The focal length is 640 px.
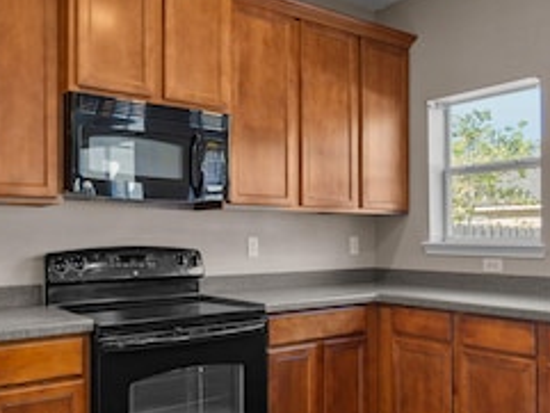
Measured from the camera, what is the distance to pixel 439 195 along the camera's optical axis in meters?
4.03

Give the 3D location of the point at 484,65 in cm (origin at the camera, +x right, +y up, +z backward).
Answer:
(121, 80, -368)

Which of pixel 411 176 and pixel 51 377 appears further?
pixel 411 176

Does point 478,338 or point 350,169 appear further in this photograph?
point 350,169

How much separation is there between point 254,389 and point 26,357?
3.32 ft

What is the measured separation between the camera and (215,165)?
312cm

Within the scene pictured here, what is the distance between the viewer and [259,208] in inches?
142

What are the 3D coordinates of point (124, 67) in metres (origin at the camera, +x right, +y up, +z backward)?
(-0.64, 0.59, -2.82)

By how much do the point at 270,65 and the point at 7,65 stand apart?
1370 mm

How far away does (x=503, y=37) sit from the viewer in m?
3.57

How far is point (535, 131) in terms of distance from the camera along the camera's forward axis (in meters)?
3.49

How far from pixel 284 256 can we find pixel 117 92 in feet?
4.98

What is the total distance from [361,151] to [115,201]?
155cm

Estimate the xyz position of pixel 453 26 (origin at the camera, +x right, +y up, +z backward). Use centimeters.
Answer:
(107, 107, -386)

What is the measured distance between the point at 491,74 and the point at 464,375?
1.71 meters

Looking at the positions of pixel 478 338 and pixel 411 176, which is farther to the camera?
pixel 411 176

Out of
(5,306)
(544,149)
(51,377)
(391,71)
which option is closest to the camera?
(51,377)

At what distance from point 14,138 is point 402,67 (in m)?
2.48

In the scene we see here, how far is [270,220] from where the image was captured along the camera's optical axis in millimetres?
3807

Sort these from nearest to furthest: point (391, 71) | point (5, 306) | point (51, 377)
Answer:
point (51, 377)
point (5, 306)
point (391, 71)

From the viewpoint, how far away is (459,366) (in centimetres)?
303

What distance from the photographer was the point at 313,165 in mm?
3666

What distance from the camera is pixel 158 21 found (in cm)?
294
